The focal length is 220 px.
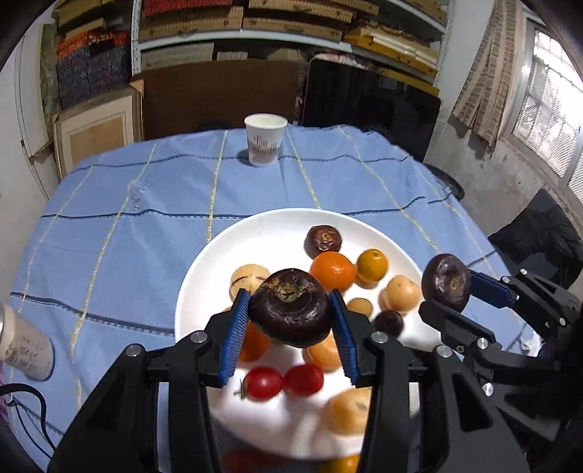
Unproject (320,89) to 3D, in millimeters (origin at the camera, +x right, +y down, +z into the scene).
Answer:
(172, -792, 978)

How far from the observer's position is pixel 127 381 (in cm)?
4.8

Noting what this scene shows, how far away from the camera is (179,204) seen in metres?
0.300

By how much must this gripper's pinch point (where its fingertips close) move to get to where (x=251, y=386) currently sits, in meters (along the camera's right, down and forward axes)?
(-0.026, 0.072, 0.006)

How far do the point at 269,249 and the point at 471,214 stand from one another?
1.586m

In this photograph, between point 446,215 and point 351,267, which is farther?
point 446,215

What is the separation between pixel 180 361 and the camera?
6.2 centimetres

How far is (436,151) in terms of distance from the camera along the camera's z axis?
1.349 metres

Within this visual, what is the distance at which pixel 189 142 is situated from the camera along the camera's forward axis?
16.68 inches

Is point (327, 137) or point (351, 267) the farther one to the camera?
point (327, 137)

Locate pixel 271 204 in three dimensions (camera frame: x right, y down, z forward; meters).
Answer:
(-0.025, -0.053, 0.328)

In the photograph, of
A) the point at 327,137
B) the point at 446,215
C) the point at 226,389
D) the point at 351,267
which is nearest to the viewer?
the point at 226,389

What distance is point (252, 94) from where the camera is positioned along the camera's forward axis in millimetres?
986

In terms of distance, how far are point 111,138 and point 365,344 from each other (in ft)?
4.403

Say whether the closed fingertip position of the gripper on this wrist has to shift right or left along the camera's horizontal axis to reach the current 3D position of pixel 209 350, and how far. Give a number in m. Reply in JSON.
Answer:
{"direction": "left", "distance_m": 0.029}

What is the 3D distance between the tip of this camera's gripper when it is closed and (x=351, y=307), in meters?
0.095

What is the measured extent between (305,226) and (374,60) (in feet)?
4.563

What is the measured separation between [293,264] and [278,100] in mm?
1116

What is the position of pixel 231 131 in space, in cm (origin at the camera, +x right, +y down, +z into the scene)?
(-13.6, -26.0, 47.8)

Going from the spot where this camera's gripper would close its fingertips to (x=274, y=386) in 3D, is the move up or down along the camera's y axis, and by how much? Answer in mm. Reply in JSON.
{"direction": "down", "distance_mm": 75}

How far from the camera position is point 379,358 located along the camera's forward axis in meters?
0.067

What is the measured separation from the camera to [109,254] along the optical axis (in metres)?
0.224

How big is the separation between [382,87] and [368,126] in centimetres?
27.7

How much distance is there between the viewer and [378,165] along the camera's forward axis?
45.6cm

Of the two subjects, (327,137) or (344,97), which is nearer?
(327,137)

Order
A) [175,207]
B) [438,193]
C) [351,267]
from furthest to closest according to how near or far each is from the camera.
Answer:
[438,193], [175,207], [351,267]

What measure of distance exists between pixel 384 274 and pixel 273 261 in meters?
0.121
